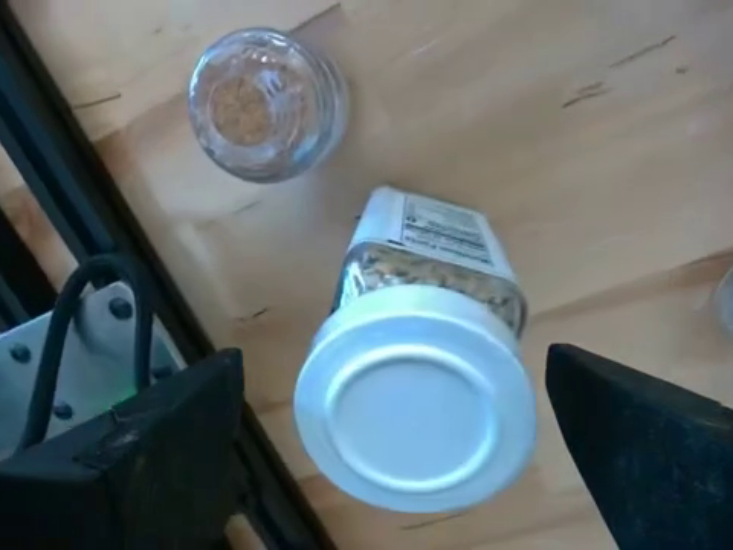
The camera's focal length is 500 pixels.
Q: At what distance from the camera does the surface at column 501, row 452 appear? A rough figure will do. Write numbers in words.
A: three inches
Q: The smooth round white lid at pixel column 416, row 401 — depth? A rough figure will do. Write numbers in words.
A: three inches
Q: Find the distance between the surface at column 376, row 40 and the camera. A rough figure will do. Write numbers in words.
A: seven inches
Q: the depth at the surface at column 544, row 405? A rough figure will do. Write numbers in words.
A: eight inches
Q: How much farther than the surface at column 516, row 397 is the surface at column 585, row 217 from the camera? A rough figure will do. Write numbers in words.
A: four inches
